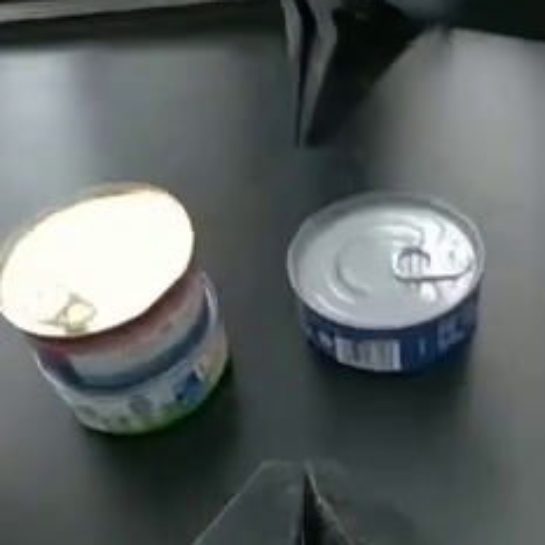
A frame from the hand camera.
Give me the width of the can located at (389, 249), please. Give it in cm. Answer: 8.0 centimeters
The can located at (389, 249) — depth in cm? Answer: 33.8 centimeters
